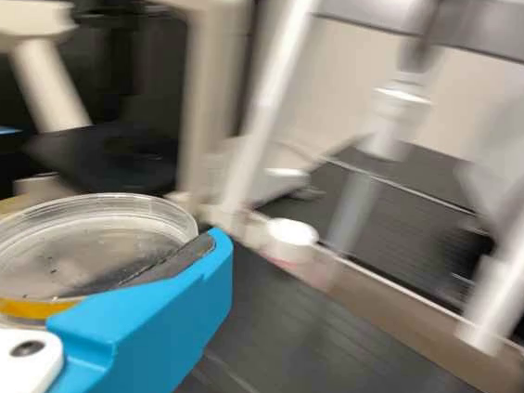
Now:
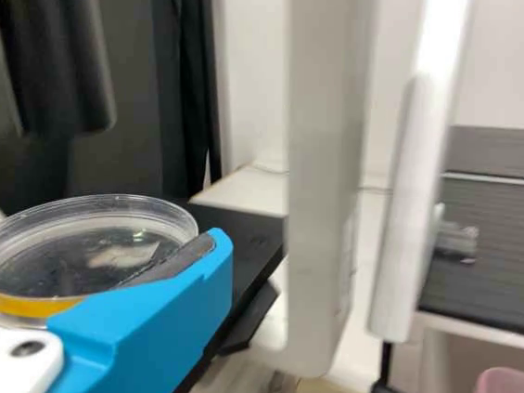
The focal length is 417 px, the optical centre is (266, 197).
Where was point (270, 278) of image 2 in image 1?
[185, 182]
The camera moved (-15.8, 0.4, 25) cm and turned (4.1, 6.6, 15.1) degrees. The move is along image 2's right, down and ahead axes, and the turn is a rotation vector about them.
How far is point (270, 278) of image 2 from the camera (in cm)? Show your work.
In image 1: (185, 182)
Lens distortion: small
Without the rotation = (185, 182) rotated by (-4.1, -6.6, -15.1) degrees = (137, 240)
Shift in x = 137 - 270 = -133 px
Pixels from centre = 137 - 266 = -129 px
Depth = (focal length · move right - pixels from centre · move ahead) / shift = (417 · (-15.8) - (-129) · 25) / (-133) = (-6588.6 - (-3225)) / (-133) = -3363.6 / (-133) = 25.3 cm
